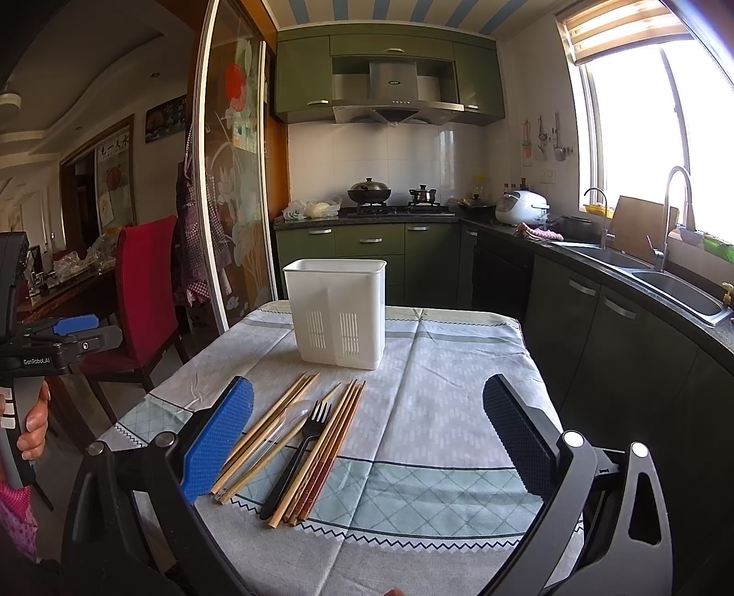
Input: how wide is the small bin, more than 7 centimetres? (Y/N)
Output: Y
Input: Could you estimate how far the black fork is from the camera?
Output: The distance from the camera to the black fork is 31.6 centimetres.
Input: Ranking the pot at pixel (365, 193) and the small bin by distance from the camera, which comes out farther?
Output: Comparing the pot at pixel (365, 193) with the small bin, the object at greater depth is the pot.
